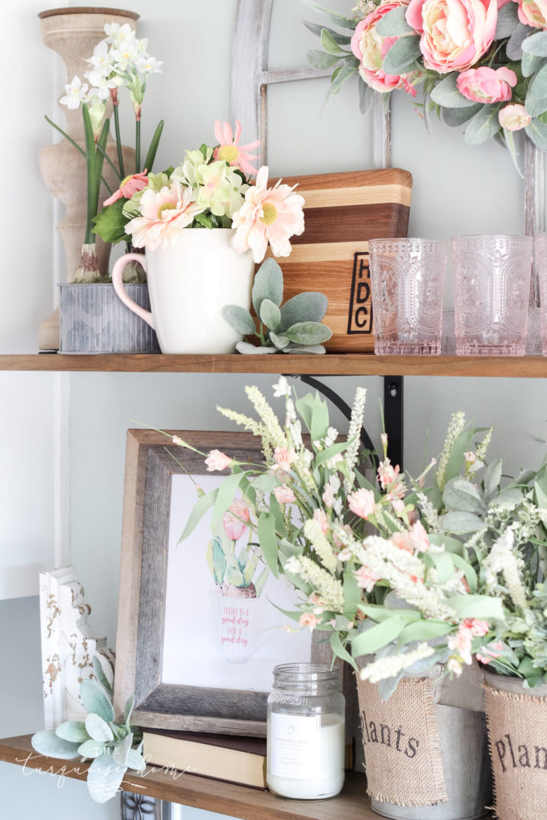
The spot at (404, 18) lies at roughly 1330 millimetres from the camera.
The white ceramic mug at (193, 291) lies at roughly 1405 millimetres from the camera.
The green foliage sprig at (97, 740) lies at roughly 1480 millimetres from the camera.
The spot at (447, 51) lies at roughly 1305 millimetres from the camera.
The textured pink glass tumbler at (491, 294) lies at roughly 1276 millimetres from the camera.
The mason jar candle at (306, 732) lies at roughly 1351 millimetres from the camera.
